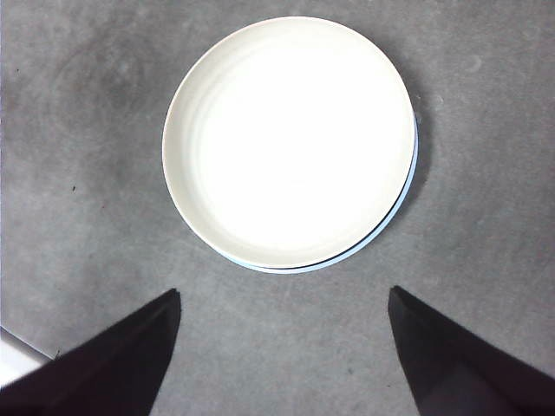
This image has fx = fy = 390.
Counting only the direction the gripper points, the blue plate located at (408, 185) is ahead of the jaw tips by 17.1 cm.
Counting only the direction the gripper points, the white plate located at (290, 143) is ahead of the jaw tips by 23.4 cm.
The lateral offset of the blue plate located at (408, 185) from the gripper fingertips is 9.1 cm right.
In the plane normal to the approach direction, the tool must move to align with the white plate located at (290, 143) by 0.5 cm right and 0.0 cm up.
